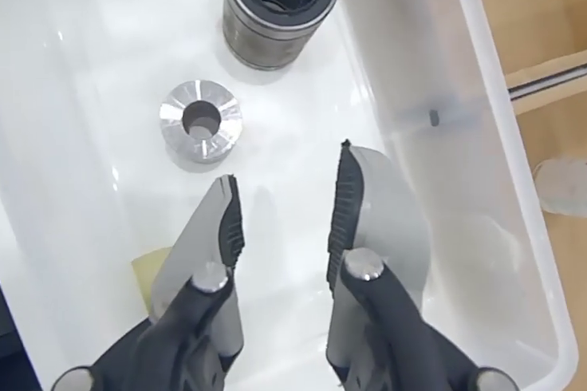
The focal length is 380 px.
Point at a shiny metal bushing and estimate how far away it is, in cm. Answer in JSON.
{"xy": [201, 116], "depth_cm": 18.9}
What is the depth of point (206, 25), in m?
0.231
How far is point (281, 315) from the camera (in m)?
0.243
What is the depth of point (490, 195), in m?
0.182
